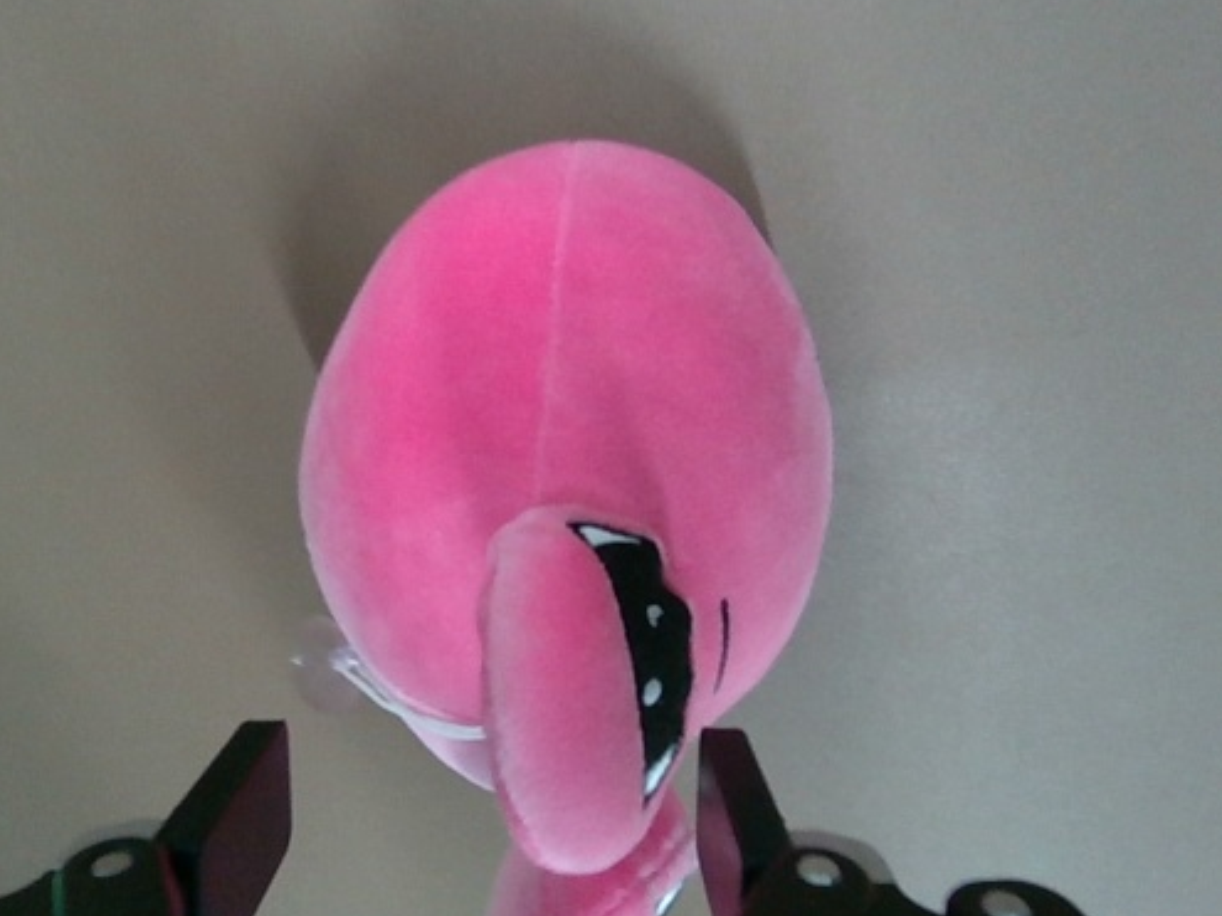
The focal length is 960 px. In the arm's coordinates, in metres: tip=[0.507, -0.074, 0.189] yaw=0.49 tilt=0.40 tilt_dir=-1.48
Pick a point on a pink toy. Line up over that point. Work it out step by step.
Pink toy: pixel (564, 485)
Where the gripper would land: (492, 806)
Error right in the picture ≈ 0.006 m
Error up in the picture ≈ 0.037 m
Picture right, in the arm's axes = (cos(yaw), sin(yaw)) = (cos(0.49), sin(0.49)) = (0.882, 0.471)
Picture up, in the arm's axes = (-sin(yaw), cos(yaw)) = (-0.471, 0.882)
Move = error right × picture right + error up × picture up = 0.006 × (0.882, 0.471) + 0.037 × (-0.471, 0.882) = (-0.012, 0.035) m
Target = tip + move = (0.507, -0.074) + (-0.012, 0.035) = (0.495, -0.039) m
Length of the move = √((-0.012)² + 0.035²) = 0.037 m
Lined up before moving (within 0.02 m)? 0.037 ≥ 0.02, so no
